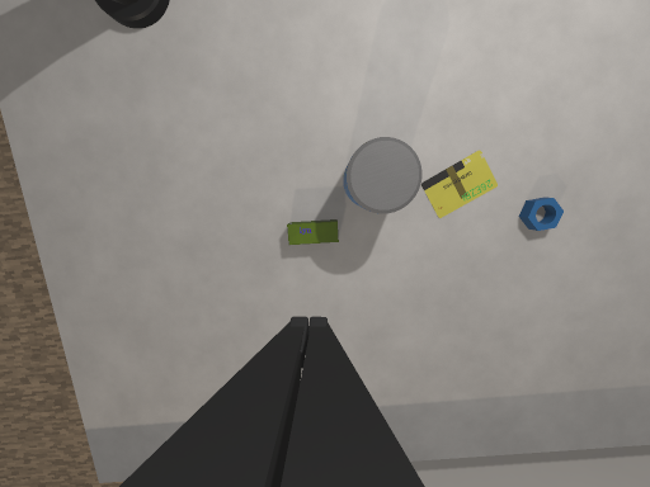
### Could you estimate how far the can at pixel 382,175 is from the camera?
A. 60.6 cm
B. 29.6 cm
B

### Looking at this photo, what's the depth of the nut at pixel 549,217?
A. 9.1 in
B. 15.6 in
B

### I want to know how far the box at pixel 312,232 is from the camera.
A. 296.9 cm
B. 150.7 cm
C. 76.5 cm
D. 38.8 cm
D

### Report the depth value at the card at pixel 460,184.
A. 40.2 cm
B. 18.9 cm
A

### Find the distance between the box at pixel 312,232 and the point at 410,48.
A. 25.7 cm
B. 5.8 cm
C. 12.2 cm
A

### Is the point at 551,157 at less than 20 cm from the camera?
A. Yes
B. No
B

